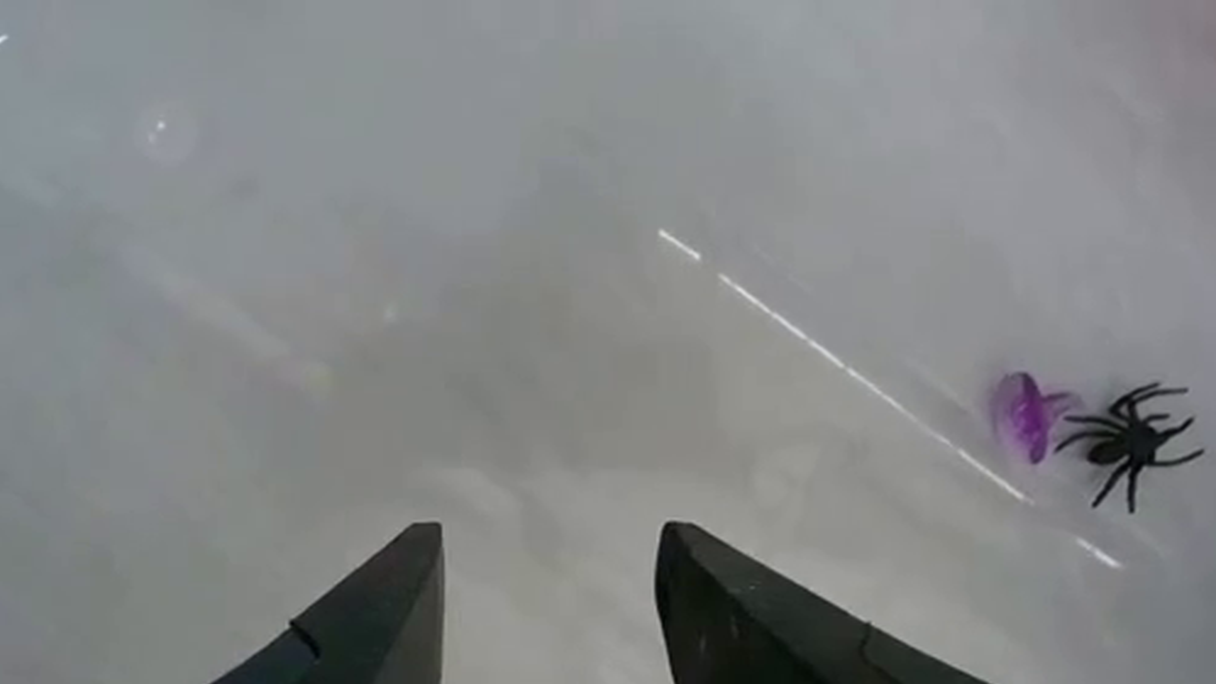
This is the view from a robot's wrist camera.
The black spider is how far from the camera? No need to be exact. 21cm
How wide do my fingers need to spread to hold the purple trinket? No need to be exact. 2cm
